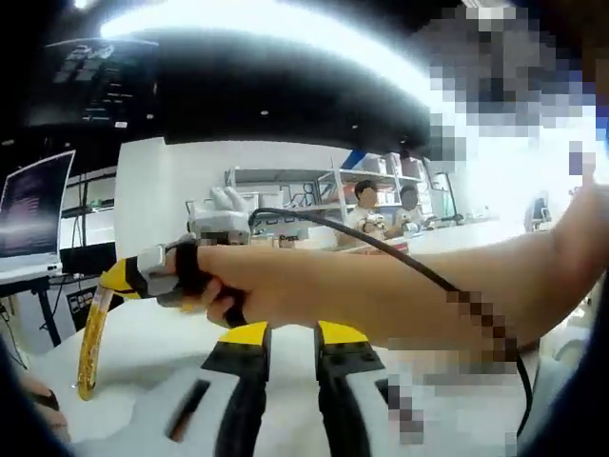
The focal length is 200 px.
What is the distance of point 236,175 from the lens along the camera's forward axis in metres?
2.378

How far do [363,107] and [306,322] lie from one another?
10.957ft

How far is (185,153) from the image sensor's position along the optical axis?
2.436 m

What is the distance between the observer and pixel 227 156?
8.996ft

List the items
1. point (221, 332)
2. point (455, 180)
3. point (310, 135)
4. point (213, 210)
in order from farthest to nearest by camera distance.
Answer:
point (455, 180)
point (310, 135)
point (221, 332)
point (213, 210)

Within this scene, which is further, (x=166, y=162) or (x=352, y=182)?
(x=352, y=182)

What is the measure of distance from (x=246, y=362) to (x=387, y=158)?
4361mm

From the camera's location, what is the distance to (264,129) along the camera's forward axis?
9.208 ft

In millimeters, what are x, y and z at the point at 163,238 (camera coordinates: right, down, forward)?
(-1702, 100, 2113)

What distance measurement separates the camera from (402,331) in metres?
0.110

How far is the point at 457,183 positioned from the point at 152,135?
20.949 ft

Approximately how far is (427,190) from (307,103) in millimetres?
3623

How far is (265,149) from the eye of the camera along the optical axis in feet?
9.965

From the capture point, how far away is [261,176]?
264.4 centimetres

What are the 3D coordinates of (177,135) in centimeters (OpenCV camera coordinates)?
(-177.7, -138.2, 231.7)

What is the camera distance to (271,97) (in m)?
2.202

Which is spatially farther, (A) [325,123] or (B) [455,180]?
(B) [455,180]

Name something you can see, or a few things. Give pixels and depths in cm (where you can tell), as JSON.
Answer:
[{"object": "black cable", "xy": [383, 248]}, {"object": "white bench", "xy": [153, 352], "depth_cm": 18.2}, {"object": "dark monitor", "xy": [33, 205]}]
